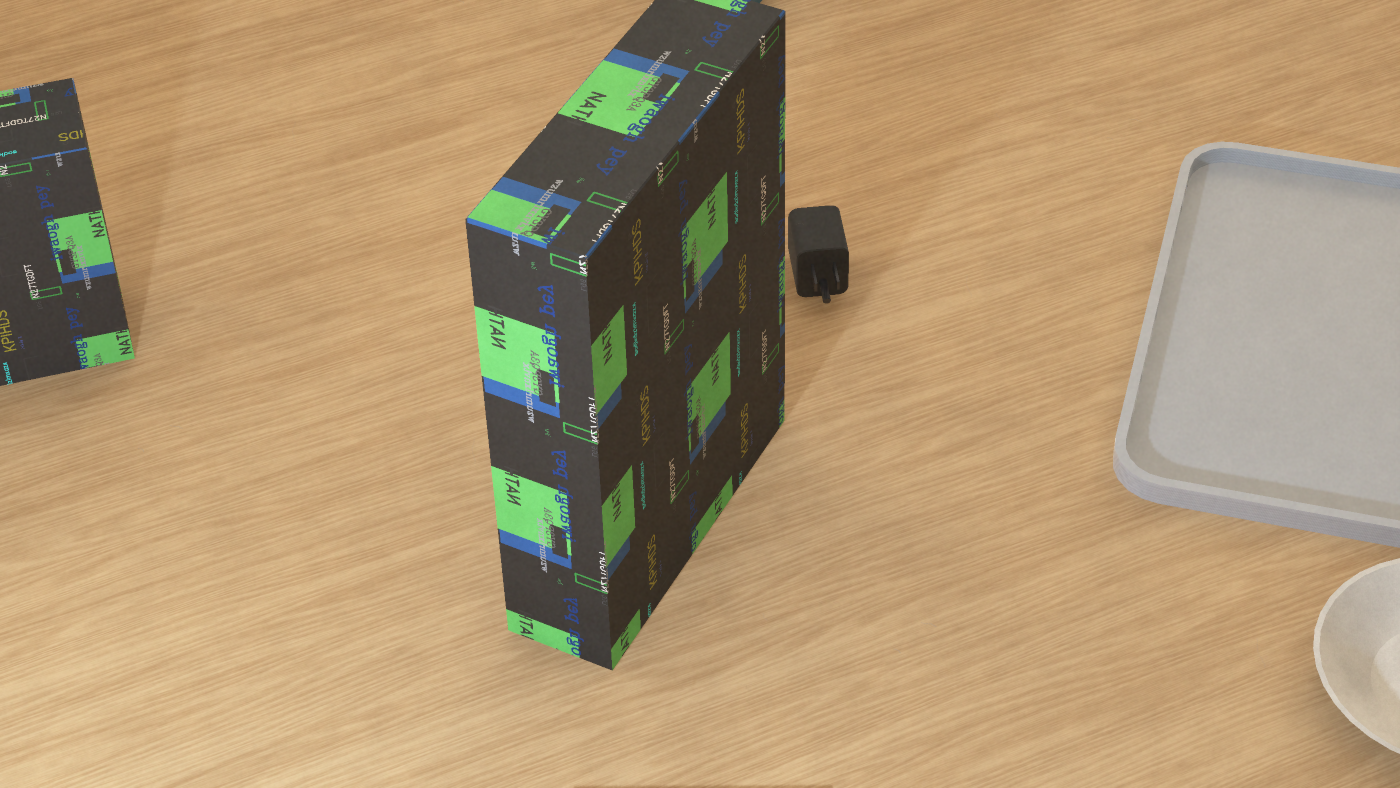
How far from the camera would you say the spot at pixel x=37, y=298 is (m)? Roughly is fine.
1.5 m

The box at pixel x=634, y=319 is how far from the camera (m)? Roughly is fine.
1.3 m

In this photo, does the spot at pixel x=494, y=481 lie less than 0.68 m from the point the shot was taken from? Answer yes or no.
no

please estimate depth for the plug at pixel x=818, y=251
I need it in m. Roughly is fine.
1.6 m

Would the spot at pixel x=1369, y=529 be more than 1 m from the camera in this shot? Answer yes or no.
yes

i need the depth for the spot at pixel x=509, y=605
I need it in m. Roughly is fine.
1.4 m

So how far away from us is the spot at pixel x=1341, y=434 in this picture (m)? Roughly is fine.
1.5 m

